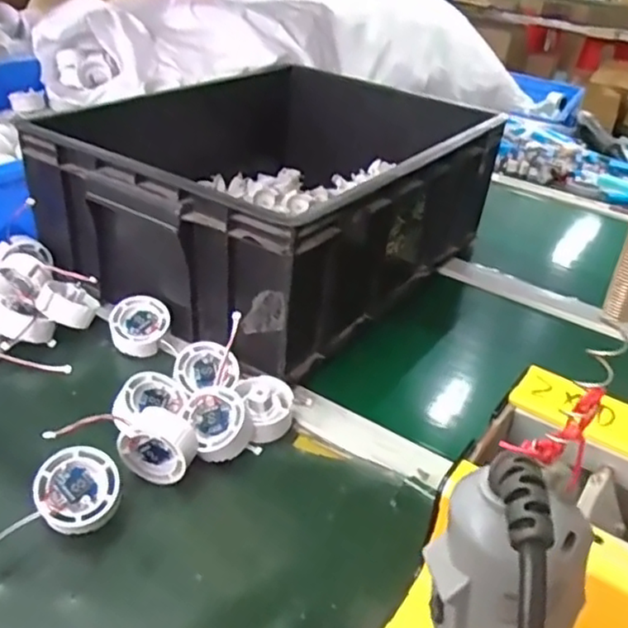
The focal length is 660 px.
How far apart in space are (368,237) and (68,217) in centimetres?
30.7

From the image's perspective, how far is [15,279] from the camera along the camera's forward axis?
66.7 cm

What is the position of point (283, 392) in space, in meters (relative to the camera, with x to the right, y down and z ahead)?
(-0.026, 0.067, 0.558)

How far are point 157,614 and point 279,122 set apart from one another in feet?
2.552

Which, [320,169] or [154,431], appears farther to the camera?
[320,169]

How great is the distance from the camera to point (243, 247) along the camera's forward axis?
1.785 feet

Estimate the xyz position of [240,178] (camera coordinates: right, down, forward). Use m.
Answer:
(-0.093, -0.171, 0.833)

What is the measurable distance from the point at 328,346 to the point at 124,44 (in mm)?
637

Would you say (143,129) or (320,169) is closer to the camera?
(143,129)

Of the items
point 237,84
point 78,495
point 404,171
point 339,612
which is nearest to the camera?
point 339,612

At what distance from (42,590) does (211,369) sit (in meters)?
0.218

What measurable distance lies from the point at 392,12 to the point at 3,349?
2.686 ft

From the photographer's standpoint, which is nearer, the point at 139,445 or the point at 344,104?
the point at 139,445

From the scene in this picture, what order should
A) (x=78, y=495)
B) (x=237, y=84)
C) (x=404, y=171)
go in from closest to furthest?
1. (x=78, y=495)
2. (x=404, y=171)
3. (x=237, y=84)

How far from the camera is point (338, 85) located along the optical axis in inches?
36.06

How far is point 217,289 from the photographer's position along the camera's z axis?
60.8 centimetres

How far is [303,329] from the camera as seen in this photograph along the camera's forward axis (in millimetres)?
592

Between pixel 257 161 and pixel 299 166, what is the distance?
0.067 metres

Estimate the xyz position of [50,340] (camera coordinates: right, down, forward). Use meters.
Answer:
(-0.253, 0.026, 0.631)

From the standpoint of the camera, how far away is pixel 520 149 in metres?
1.141

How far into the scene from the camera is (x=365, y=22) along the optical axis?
1.044 metres

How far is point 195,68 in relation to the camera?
99.3 centimetres

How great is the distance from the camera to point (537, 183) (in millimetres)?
1114
